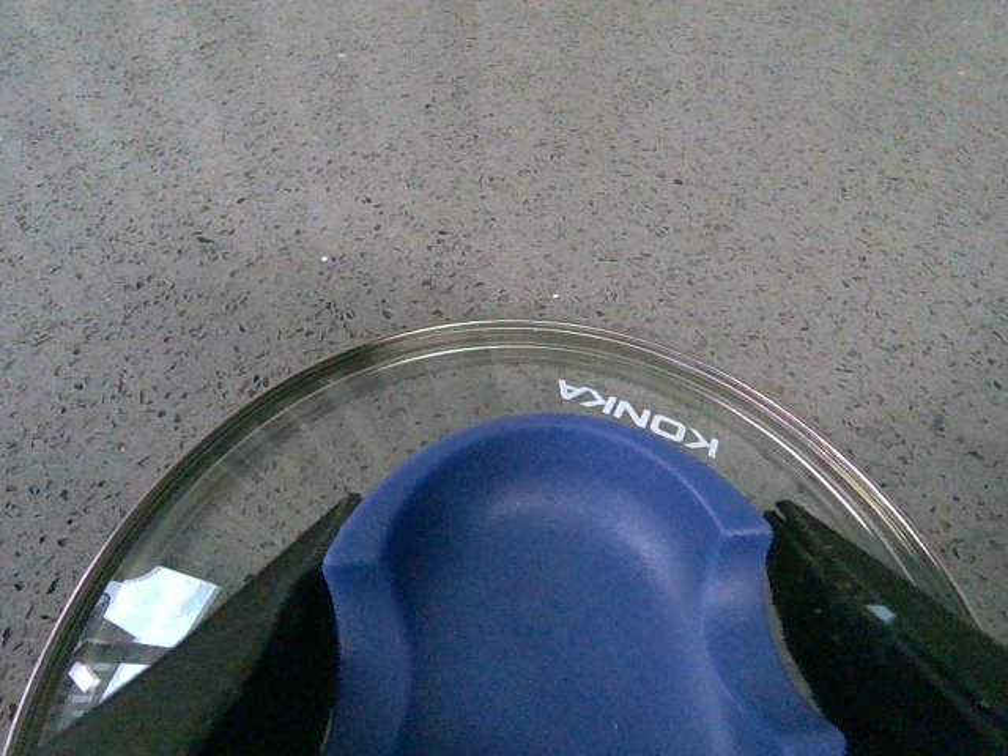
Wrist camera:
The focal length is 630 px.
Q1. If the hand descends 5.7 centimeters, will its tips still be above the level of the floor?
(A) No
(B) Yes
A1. (A) No

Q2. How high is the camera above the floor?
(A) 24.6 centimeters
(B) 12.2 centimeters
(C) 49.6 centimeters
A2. (B) 12.2 centimeters

